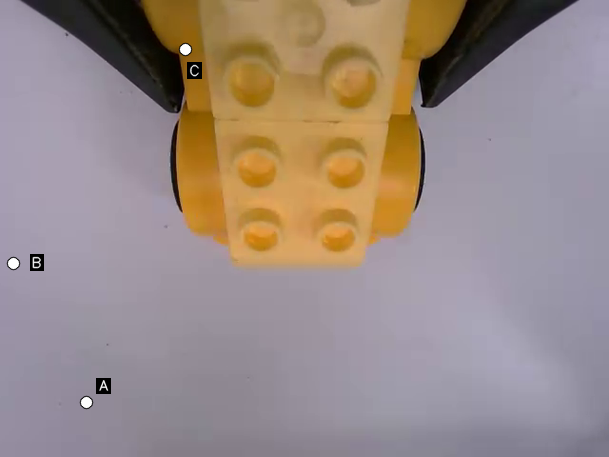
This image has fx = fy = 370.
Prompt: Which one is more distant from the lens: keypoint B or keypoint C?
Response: keypoint B

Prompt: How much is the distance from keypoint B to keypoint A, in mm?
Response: 95

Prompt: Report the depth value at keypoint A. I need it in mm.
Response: 188

